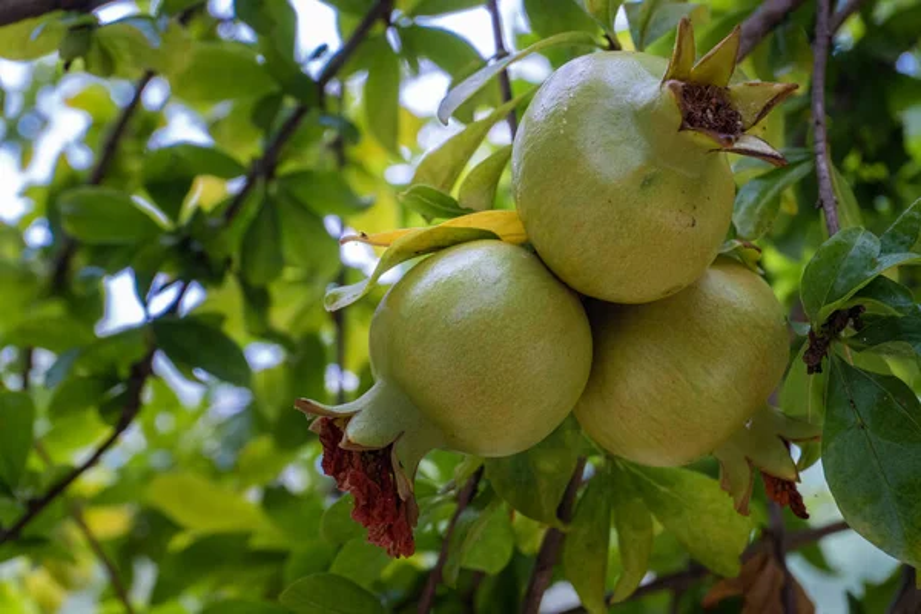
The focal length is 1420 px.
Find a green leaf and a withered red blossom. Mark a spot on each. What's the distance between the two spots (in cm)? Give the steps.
Green leaf: pixel (402, 255), depth ≈ 46.4 cm
Withered red blossom: pixel (370, 490), depth ≈ 43.8 cm
Offset in the image plane ≈ 7.4 cm
Depth offset = 46.4 - 43.8 = 2.6 cm
Straight-line distance = √(offset in the image plane² + depth offset²) = √(7.4² + 2.6²) = 7.8 cm
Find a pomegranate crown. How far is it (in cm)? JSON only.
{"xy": [722, 97], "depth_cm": 42.6}
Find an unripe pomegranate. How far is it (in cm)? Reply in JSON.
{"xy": [455, 376], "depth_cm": 42.7}
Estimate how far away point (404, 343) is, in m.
0.435
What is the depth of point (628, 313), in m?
0.457
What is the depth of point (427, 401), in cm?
43.3
